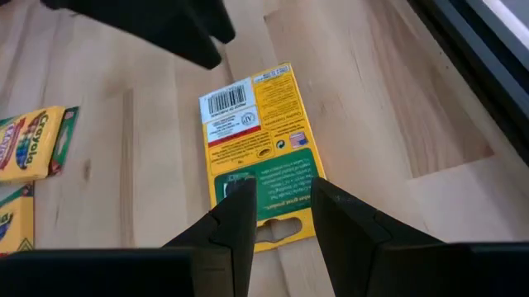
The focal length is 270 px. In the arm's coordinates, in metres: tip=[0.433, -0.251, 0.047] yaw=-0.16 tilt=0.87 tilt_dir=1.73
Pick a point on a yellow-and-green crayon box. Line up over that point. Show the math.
Yellow-and-green crayon box: pixel (17, 238)
Where the gripper would land: (308, 212)
Gap right in the picture ≈ -0.227 m
Gap up in the picture ≈ -0.005 m
Picture right, in the arm's axes = (cos(yaw), sin(yaw)) = (cos(-0.16), sin(-0.16)) = (0.987, -0.159)
Picture up, in the arm's axes = (-sin(yaw), cos(yaw)) = (0.159, 0.987)
Move = gap right × picture right + gap up × picture up = -0.227 × (0.987, -0.159) + (-0.005) × (0.159, 0.987) = (-0.225, 0.031) m
Target = tip + move = (0.433, -0.251) + (-0.225, 0.031) = (0.208, -0.220) m
Distance to move = √((-0.225)² + 0.031²) = 0.227 m
Already lined up (within 0.02 m)? 0.227 ≥ 0.02, so no
